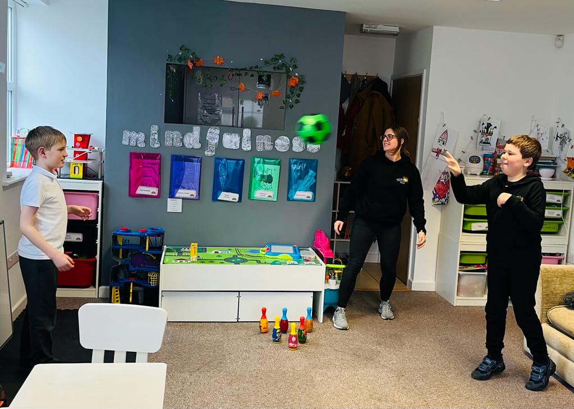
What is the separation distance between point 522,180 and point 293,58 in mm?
2062

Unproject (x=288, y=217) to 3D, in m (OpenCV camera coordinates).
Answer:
(0.01, 0.11, 4.55)

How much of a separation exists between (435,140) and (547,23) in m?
1.24

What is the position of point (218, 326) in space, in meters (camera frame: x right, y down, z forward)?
(-0.48, 0.85, 3.96)

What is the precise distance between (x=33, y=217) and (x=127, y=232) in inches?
56.2

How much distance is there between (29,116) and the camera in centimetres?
462

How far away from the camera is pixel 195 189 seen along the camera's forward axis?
14.4 ft

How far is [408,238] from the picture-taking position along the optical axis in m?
5.25

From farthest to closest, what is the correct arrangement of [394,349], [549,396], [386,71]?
[386,71], [394,349], [549,396]

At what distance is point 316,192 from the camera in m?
4.54

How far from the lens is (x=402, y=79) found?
17.9ft

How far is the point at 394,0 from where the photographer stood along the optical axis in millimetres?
4023

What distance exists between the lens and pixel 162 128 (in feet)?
14.1

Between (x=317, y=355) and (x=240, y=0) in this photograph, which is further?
(x=240, y=0)

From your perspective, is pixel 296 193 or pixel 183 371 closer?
pixel 183 371

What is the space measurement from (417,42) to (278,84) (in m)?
1.46

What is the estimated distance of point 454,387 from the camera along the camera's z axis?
316cm

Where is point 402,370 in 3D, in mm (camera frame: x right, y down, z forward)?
(682, 986, 3369)

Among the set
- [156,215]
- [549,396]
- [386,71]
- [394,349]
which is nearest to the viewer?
[549,396]

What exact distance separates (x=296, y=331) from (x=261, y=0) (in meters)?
2.39

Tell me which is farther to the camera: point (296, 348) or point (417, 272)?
point (417, 272)

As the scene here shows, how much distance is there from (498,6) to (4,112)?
133 inches

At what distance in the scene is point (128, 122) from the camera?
4.27 m
